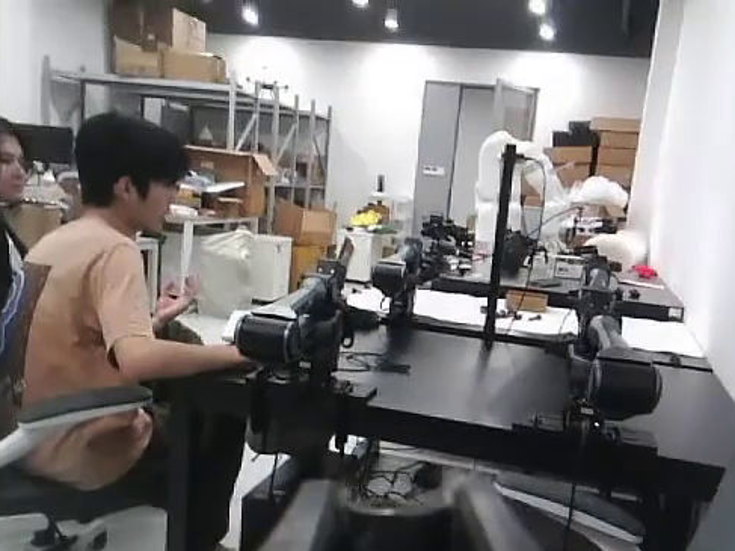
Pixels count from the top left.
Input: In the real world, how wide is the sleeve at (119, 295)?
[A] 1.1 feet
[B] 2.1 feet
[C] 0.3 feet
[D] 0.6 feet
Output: [C]
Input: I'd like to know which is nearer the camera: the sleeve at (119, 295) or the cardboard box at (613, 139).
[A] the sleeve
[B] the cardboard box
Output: [A]
